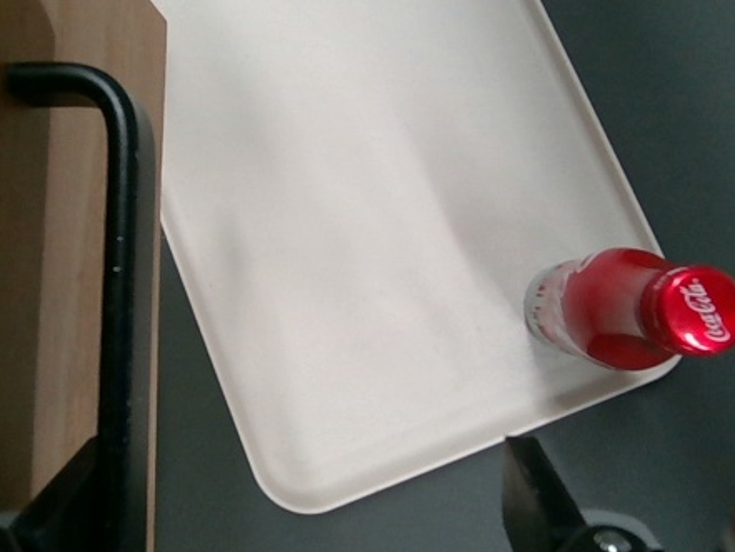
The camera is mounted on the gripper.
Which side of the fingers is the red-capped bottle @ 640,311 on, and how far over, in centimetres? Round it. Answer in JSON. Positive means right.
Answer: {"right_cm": 11}
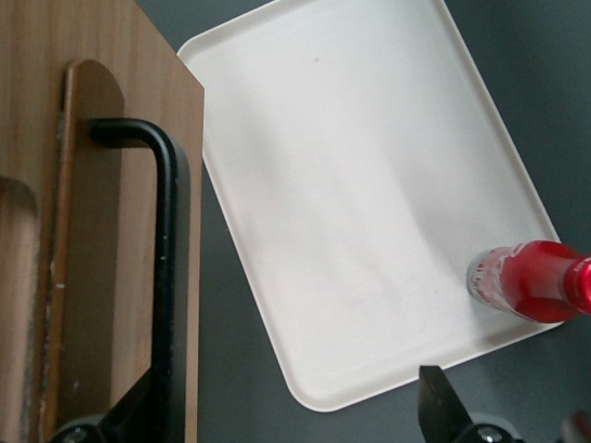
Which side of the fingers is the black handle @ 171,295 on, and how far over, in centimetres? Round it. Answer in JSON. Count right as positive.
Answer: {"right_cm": -3}
